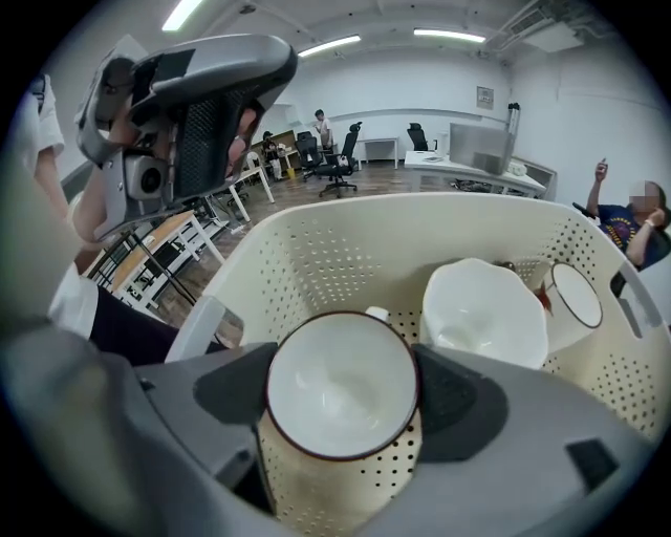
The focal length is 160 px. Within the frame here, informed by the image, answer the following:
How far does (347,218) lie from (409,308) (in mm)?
131

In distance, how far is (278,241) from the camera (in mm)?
130

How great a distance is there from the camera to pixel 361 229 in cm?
13.2

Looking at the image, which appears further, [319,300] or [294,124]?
[294,124]

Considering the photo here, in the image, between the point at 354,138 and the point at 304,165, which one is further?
the point at 304,165

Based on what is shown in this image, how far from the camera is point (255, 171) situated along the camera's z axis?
7.517 feet

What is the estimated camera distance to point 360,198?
4.67 inches

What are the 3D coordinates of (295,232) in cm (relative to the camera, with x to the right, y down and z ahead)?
(-4.4, -3.1, 13.7)

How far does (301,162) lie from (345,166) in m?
1.704

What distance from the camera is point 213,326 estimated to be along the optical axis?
6.6cm

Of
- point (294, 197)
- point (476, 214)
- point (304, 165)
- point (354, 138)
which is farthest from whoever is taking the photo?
point (304, 165)

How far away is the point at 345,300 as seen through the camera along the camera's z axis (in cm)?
18.8

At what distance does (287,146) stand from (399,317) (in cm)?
582.3

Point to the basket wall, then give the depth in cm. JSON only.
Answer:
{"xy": [346, 240], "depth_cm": 14.1}

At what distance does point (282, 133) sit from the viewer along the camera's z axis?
383.5 cm

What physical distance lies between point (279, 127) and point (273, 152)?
100.8 cm

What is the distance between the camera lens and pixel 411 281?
0.521 ft

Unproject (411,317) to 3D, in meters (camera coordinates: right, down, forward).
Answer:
(0.084, 0.063, 0.182)
